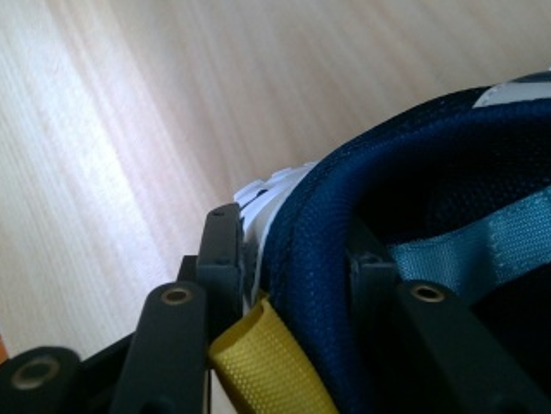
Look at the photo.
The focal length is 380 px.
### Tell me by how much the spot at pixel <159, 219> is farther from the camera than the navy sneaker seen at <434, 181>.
7.2cm.

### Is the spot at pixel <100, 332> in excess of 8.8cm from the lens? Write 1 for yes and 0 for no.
1

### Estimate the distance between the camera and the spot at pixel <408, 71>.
17.8cm.

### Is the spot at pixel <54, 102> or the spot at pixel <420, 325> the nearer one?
The spot at pixel <420, 325>.

